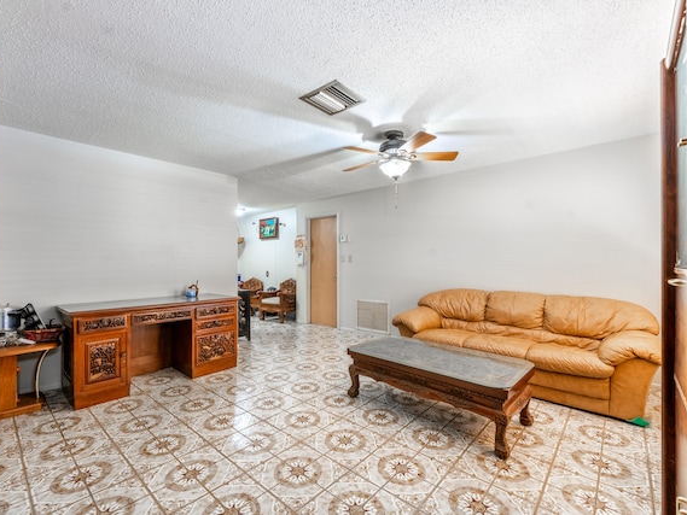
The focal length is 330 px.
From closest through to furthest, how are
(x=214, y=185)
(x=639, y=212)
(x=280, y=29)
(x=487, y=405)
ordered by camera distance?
(x=280, y=29)
(x=487, y=405)
(x=639, y=212)
(x=214, y=185)

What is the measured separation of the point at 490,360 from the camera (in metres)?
2.61

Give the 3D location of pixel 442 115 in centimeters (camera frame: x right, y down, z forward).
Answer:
(78, -113, 267)

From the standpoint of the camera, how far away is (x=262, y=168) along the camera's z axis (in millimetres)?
4015

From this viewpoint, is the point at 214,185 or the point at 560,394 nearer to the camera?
the point at 560,394

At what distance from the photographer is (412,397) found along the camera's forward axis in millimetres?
2956

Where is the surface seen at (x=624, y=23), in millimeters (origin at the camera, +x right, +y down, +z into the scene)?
(1396, -1165, 1712)

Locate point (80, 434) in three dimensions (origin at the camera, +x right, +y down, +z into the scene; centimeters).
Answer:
(-181, 122, 222)

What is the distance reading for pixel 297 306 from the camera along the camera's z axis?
21.1ft

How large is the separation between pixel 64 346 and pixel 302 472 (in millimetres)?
2485

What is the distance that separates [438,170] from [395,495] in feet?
11.8

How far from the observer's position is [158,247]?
3701 mm

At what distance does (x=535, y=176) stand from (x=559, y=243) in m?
0.79

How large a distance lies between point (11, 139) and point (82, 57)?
163cm

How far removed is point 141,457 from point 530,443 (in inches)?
97.8

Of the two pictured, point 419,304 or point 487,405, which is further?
point 419,304

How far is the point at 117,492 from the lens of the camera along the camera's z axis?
1.68 metres

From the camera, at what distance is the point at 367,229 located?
17.6ft

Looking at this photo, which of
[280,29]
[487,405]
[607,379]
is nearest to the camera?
[280,29]

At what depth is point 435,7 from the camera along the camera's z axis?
159cm

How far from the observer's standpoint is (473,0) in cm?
155

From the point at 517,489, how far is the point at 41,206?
4183 millimetres

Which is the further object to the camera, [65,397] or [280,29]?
[65,397]
